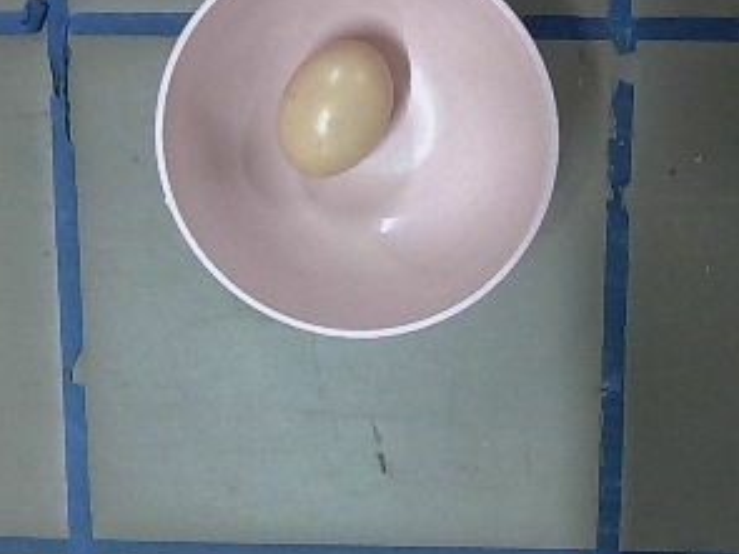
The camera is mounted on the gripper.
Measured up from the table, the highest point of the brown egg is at four centimetres.
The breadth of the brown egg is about five centimetres.
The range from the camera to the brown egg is forty-six centimetres.
